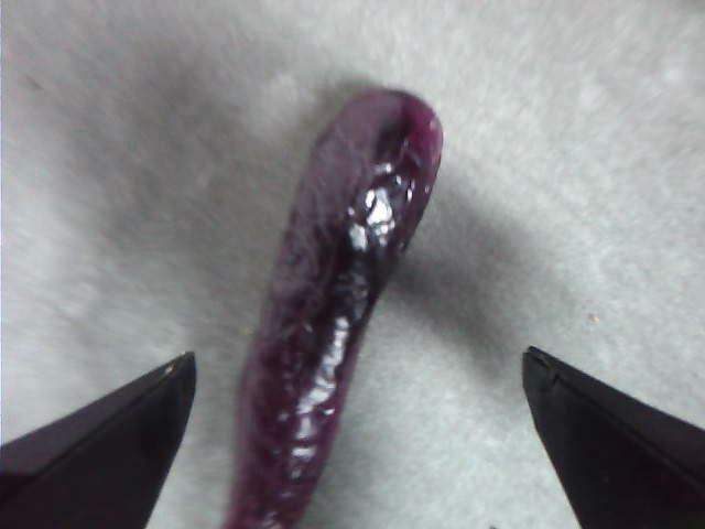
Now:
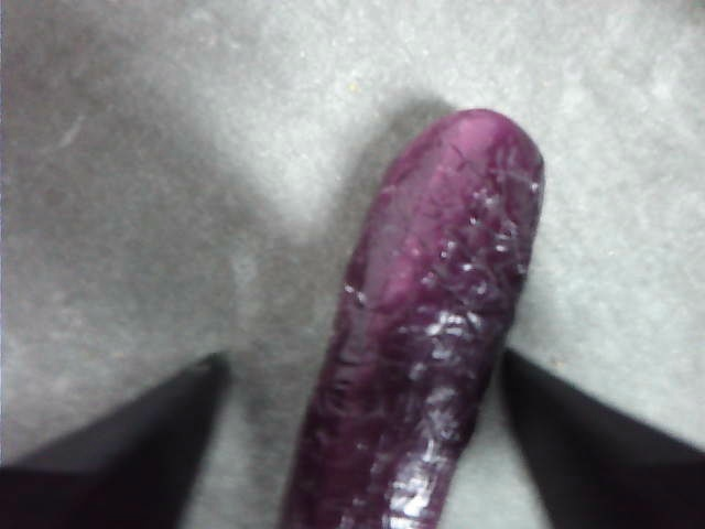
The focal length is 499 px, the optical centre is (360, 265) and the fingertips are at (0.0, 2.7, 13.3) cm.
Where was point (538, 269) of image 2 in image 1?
[570, 241]
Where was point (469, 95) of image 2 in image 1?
[497, 105]
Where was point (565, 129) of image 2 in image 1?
[585, 121]
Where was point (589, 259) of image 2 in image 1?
[617, 228]
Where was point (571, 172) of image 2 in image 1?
[593, 157]
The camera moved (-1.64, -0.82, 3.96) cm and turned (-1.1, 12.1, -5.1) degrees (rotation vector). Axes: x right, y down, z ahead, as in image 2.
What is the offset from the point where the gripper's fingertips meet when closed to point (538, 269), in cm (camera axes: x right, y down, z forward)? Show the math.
In image 1: (570, 241)
Lens distortion: small
Without the rotation = (570, 241) rotated by (1.1, -12.1, 5.1) degrees = (456, 246)
Disparity in x = 456 - 538 = -82 px
Pixels from centre = 456 - 360 = 96 px
Depth = (focal length × move right - pixels from centre × move ahead) / disparity = (499 × (-1.64) - 96 × 3.96) / (-82) = (-818.36 - 380.16) / (-82) = -1198.52 / (-82) = 14.6 cm
Right of the camera = (x - centre x) × depth / focal length = (538 - 360) × 14.6 / 499 = 5.2 cm
Down from the camera = (y - centre y) × depth / focal length = (269 - 265) × 14.6 / 499 = 0.1 cm
From the fingertips = (right, down, depth) - fingertips = (5.2, 0.1, 14.6) - (0.0, 2.7, 13.3) = (5.2, -2.6, 1.3) cm
Between the fingers? no
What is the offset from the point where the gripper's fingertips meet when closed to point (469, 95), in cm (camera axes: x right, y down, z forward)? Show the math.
In image 1: (497, 105)
Lens distortion: small
Without the rotation = (497, 105) rotated by (1.1, -12.1, 5.1) degrees = (402, 108)
Disparity in x = 402 - 469 = -67 px
Pixels from centre = 402 - 360 = 42 px
Depth = (focal length × move right - pixels from centre × move ahead) / disparity = (499 × (-1.64) - 42 × 3.96) / (-67) = (-818.36 - 166.32) / (-67) = -984.68 / (-67) = 14.7 cm
Right of the camera = (x - centre x) × depth / focal length = (469 - 360) × 14.7 / 499 = 3.2 cm
Down from the camera = (y - centre y) × depth / focal length = (95 - 265) × 14.7 / 499 = -5.0 cm
From the fingertips = (right, down, depth) - fingertips = (3.2, -5.0, 14.7) - (0.0, 2.7, 13.3) = (3.2, -7.7, 1.4) cm
Between the fingers? no
